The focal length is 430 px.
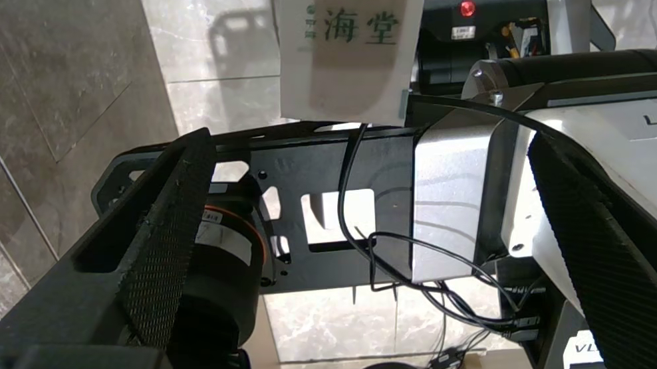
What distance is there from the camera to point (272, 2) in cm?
93.7

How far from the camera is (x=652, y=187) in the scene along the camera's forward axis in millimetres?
227

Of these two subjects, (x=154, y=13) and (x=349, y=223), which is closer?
(x=349, y=223)

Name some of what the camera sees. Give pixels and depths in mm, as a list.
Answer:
- frosted packet (351,24): 117 mm

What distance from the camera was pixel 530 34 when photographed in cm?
77.2

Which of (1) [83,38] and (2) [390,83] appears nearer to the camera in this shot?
(2) [390,83]

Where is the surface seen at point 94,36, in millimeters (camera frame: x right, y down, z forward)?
(-405, -257, 741)

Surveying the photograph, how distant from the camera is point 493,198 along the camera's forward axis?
0.34 meters

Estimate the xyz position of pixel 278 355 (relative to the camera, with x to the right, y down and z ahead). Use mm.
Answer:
(-200, 682, 1749)

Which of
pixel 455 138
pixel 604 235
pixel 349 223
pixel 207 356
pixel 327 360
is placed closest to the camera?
pixel 604 235

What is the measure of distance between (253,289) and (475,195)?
172mm

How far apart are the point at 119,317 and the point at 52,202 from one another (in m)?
0.65

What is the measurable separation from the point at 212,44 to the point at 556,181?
100.4 centimetres

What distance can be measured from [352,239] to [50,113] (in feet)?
1.70

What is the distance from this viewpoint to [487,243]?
37.6 centimetres

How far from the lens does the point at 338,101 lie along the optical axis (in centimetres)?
13.0

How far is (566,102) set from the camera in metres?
0.31

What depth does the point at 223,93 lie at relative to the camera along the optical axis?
1076 mm
